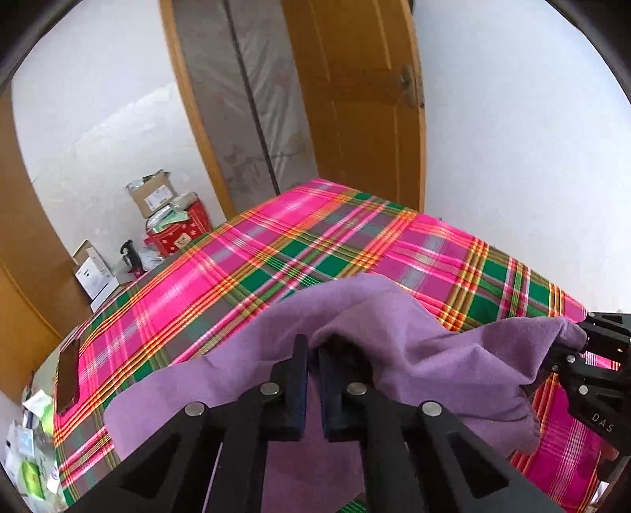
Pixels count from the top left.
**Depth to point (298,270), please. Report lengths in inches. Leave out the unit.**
13.1

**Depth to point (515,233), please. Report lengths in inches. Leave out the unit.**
35.7

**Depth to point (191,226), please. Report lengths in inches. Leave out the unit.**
39.7

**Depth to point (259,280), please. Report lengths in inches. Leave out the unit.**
13.1

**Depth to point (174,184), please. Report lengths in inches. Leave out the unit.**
42.5

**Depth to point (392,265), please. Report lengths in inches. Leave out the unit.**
12.1

